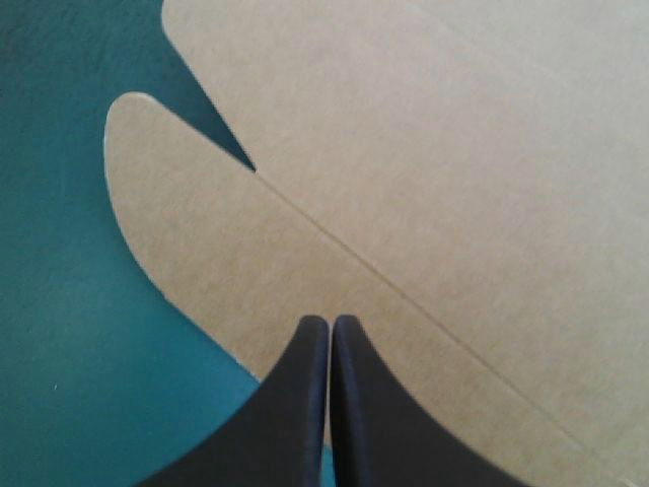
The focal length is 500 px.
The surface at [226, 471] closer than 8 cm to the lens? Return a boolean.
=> true
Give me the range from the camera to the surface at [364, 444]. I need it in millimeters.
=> 69 mm
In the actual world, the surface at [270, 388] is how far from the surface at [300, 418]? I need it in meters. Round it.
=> 0.01 m
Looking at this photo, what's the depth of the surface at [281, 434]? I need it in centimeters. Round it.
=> 7 cm
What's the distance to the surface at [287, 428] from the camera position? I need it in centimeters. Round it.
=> 7 cm
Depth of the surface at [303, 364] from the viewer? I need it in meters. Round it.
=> 0.09 m
